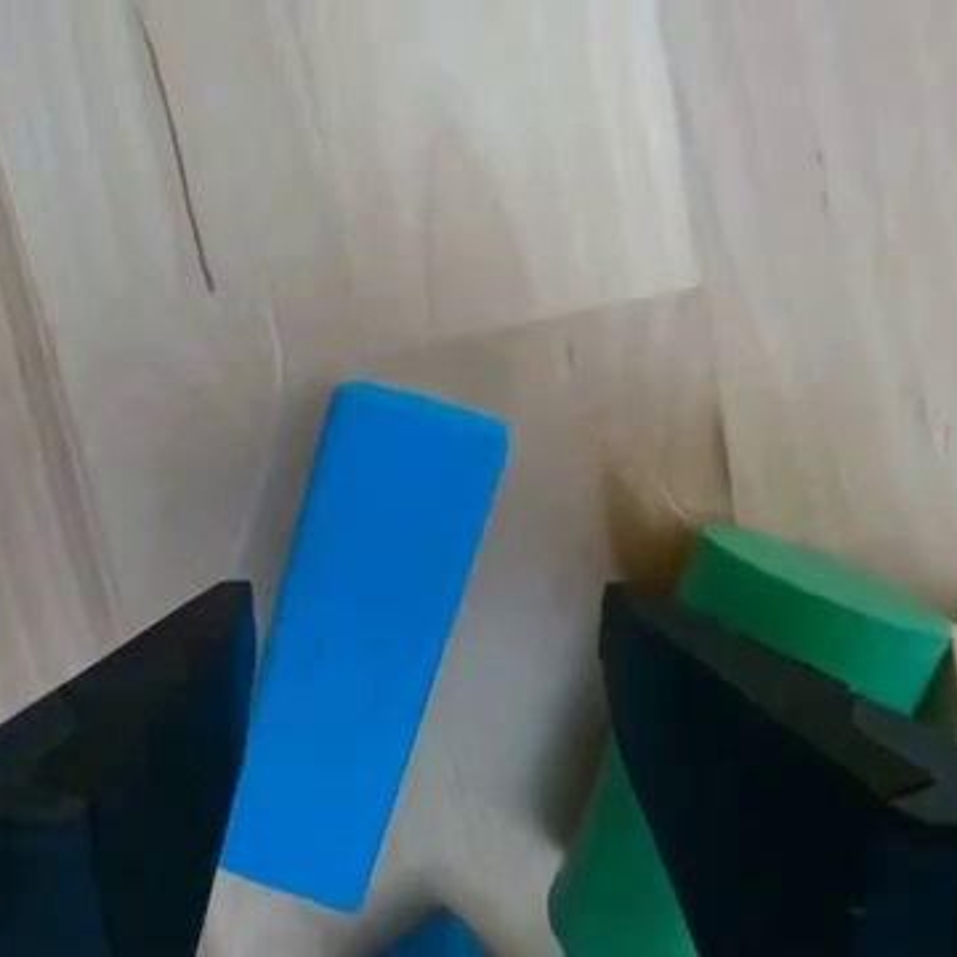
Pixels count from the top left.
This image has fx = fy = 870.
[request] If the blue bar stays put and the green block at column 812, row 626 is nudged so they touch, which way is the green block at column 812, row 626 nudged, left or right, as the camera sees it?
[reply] left
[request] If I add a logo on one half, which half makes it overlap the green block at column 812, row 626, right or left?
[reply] right
